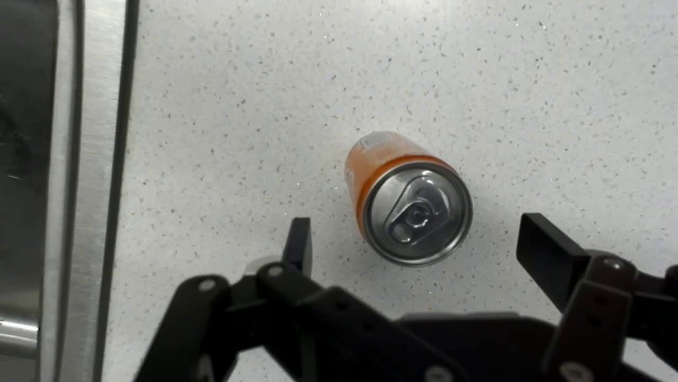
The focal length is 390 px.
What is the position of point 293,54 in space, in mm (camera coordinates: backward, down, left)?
(-260, -92, 32)

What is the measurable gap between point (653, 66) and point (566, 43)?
0.066 metres

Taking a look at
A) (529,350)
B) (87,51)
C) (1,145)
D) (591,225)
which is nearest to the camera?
(529,350)

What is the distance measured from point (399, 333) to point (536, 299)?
0.281 meters

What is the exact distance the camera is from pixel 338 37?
0.847 feet

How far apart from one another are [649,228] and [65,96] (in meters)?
0.437

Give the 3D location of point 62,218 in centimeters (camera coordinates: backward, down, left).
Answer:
(-28.3, 2.0, 20.2)

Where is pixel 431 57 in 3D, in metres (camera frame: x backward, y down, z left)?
(-0.264, -0.091, -0.062)

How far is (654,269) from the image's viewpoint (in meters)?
0.313

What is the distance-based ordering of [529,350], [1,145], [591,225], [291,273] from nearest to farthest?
1. [529,350]
2. [291,273]
3. [591,225]
4. [1,145]

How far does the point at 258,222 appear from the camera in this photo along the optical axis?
0.290 metres

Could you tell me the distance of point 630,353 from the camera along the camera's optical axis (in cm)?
33.4

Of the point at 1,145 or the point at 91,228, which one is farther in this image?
the point at 1,145

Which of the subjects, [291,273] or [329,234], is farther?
[329,234]

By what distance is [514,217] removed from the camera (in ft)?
0.974

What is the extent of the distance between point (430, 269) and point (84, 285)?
265mm

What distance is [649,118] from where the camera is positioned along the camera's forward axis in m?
0.281

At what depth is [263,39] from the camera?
256 millimetres

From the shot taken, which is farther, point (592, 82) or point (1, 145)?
point (1, 145)

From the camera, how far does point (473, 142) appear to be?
0.921 ft

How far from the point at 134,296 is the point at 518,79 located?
12.89 inches

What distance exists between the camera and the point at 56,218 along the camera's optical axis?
283mm
